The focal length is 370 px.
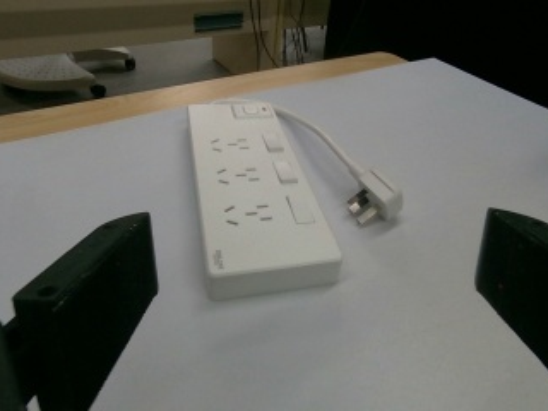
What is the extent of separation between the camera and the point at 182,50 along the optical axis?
88.43 inches

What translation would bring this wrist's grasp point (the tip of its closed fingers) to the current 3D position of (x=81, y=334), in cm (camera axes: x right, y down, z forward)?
(-4.7, 1.7, -4.5)

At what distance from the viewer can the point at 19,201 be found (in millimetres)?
278

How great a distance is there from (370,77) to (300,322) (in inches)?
16.69

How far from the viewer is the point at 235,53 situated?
1.891 meters

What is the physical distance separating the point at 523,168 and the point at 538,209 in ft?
0.227

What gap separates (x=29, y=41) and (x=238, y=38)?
3.054 feet

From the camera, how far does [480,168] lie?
0.375 m

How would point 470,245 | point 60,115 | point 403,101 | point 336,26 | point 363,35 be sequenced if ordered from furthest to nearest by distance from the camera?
point 336,26 → point 363,35 → point 403,101 → point 60,115 → point 470,245

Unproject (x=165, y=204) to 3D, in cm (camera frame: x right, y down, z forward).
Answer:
(-8.5, -0.1, 29.1)

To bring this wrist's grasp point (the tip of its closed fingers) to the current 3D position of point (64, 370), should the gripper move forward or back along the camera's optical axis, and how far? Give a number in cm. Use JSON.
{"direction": "back", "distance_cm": 4.9}

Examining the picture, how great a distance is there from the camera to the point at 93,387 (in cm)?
7.2

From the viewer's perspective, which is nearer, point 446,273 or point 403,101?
point 446,273

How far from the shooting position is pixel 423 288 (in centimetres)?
25.1

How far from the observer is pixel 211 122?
343 mm

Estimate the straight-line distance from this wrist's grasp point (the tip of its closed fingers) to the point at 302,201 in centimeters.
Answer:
15.9

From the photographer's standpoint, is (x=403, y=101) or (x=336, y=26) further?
(x=336, y=26)

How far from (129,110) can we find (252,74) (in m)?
0.199

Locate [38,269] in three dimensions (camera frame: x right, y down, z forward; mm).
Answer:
(-149, 41, 234)

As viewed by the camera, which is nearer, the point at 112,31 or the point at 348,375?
the point at 348,375

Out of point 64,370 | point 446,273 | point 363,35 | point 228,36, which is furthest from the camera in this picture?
point 228,36

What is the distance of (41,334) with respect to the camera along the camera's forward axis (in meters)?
0.062

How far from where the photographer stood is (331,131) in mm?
405

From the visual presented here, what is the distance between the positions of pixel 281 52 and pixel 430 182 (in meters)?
1.528

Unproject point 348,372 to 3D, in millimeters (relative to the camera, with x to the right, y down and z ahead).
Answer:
(41, 92, 203)

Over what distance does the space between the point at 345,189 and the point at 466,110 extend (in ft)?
0.880

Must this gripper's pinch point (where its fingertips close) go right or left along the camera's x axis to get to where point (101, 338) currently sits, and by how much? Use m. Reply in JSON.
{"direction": "left", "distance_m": 0.046}
